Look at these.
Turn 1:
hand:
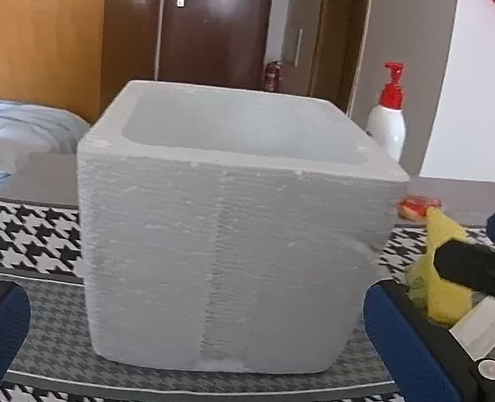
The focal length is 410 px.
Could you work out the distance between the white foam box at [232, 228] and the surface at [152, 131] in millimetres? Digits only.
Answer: 155
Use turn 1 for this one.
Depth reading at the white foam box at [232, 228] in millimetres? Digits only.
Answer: 212
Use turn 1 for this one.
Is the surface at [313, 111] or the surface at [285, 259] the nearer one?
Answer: surface at [285, 259]
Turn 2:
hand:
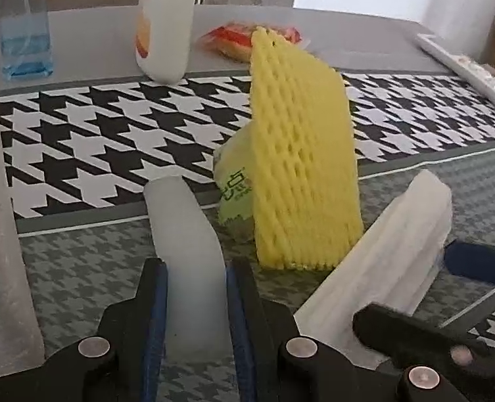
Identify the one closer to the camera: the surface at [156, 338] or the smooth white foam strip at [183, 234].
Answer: surface at [156, 338]
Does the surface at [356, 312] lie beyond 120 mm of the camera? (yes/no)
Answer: Yes
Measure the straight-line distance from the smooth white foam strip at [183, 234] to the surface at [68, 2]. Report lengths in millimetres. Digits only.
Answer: 2751
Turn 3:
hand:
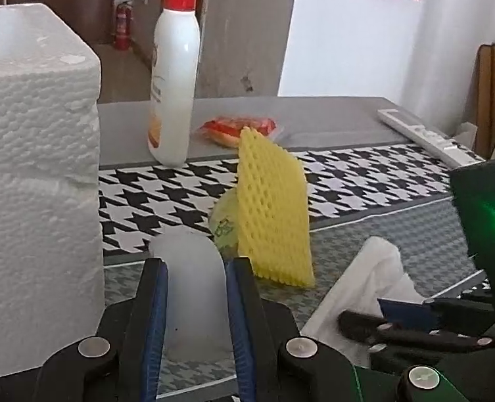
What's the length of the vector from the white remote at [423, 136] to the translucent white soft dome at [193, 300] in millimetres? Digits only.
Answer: 516
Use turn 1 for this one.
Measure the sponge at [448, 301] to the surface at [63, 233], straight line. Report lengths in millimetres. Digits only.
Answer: 385
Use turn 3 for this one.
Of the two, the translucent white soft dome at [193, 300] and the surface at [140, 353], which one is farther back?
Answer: translucent white soft dome at [193, 300]
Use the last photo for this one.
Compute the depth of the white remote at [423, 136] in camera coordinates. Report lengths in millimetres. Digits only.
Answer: 545
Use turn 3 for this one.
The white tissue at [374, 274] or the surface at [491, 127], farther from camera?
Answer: surface at [491, 127]
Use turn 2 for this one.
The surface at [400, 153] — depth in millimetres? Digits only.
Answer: 279
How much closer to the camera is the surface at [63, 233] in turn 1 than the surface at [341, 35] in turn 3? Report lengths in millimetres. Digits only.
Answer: 1100
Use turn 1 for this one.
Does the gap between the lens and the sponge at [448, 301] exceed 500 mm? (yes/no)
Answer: No
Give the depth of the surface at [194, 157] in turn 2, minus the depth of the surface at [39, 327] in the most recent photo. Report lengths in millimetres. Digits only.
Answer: 65
